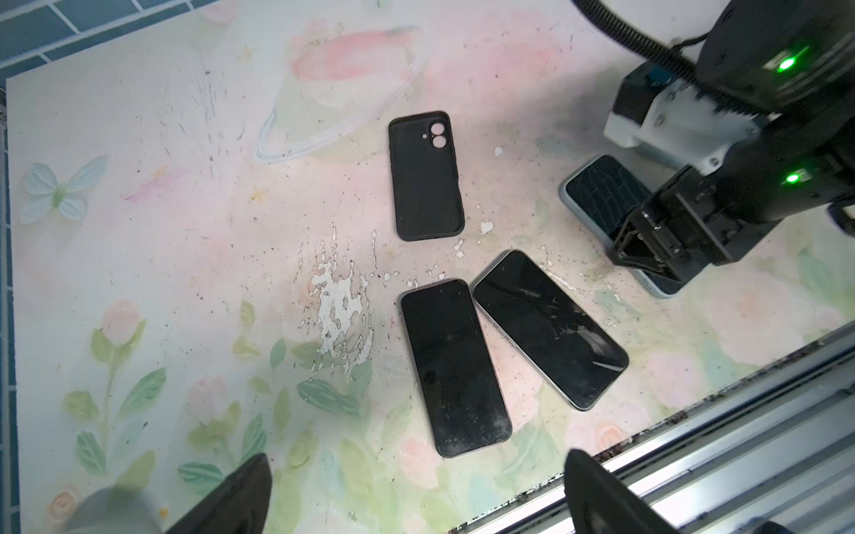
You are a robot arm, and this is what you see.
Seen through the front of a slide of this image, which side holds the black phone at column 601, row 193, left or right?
Right
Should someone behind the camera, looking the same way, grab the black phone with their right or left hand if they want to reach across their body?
Left
